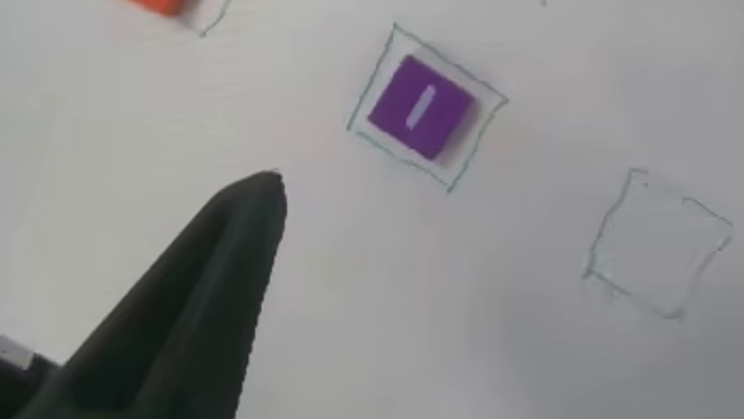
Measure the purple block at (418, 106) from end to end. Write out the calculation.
True size ≈ 2.9 cm
Opposite edges: (387, 87), (454, 129)
Size in pixels = √((454 - 387)² + (129 - 87)²) = 79 px
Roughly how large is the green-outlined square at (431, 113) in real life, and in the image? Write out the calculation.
True size ≈ 5.0 cm
Opposite edges: (370, 76), (478, 142)
Size in pixels = √((478 - 370)² + (142 - 76)²) = 127 px
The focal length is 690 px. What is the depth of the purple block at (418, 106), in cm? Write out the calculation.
Distance = focal length · true size / size in pixels = 690 · 2.9 / 79 = 25.3 cm
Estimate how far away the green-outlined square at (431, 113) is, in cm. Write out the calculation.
Distance = focal length · true size / size in pixels = 690 · 5.0 / 127 = 27.2 cm
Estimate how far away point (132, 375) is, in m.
0.086
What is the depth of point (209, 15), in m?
0.268
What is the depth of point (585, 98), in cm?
27.4
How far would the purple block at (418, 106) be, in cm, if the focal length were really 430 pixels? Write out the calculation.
Distance = focal length · true size / size in pixels = 430 · 2.9 / 79 = 15.8 cm
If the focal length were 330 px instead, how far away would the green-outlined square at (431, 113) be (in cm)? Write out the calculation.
Distance = focal length · true size / size in pixels = 330 · 5.0 / 127 = 13.0 cm
